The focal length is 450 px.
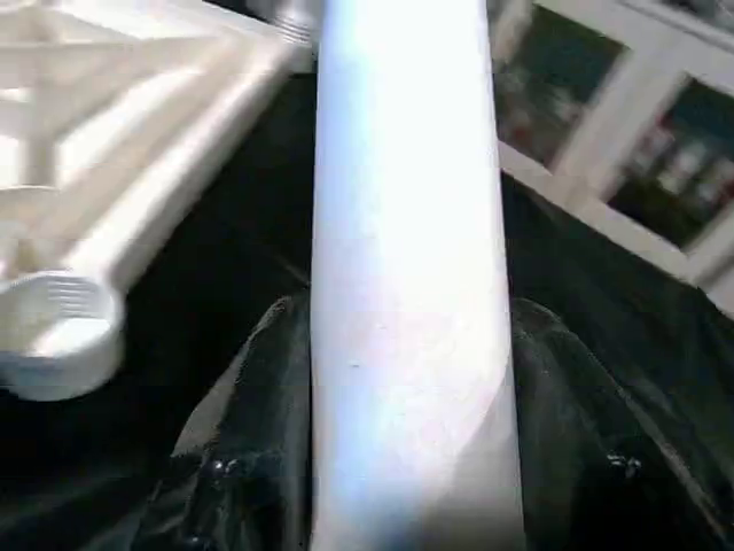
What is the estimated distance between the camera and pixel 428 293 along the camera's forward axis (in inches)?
3.60

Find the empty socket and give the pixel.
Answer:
[51,332]

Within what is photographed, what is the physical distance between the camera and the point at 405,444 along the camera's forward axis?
3.32 inches

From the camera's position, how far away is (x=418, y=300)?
91 mm

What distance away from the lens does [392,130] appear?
3.91 inches

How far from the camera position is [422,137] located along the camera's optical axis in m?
0.099

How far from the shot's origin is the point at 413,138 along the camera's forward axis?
0.324 feet

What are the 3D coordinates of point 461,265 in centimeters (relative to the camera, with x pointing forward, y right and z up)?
(9.3, 1.9, 0.3)

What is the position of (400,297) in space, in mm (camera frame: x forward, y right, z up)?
(91, 7, -4)

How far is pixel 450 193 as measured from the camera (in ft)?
0.317

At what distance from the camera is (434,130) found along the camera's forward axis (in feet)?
0.325
